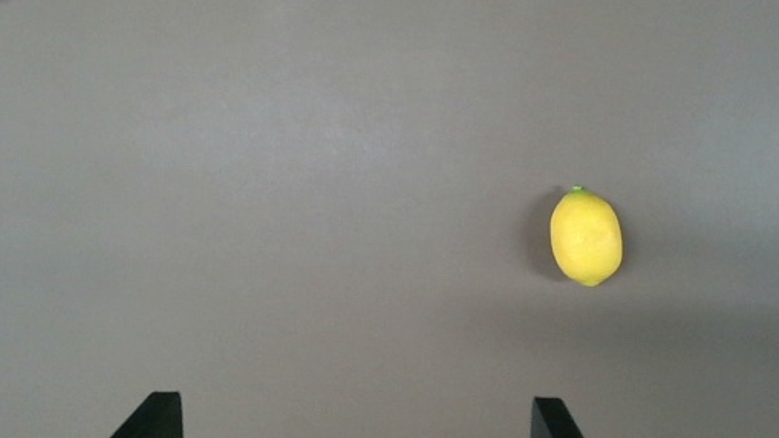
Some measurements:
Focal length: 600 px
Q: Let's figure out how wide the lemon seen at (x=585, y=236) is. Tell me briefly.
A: Somewhere near 6.5 cm.
